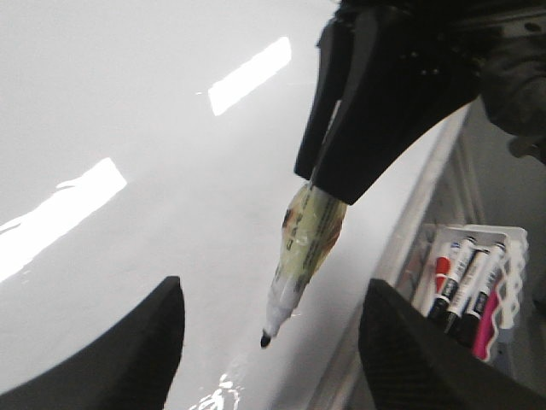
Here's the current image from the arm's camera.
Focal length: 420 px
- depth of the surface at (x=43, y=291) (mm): 223
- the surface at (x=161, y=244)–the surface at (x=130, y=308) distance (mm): 45
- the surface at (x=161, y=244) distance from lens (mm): 266
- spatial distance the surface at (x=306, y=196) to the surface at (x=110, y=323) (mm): 130
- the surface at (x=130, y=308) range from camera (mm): 235
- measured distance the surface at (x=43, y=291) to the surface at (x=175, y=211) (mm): 90
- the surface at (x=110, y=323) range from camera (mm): 227
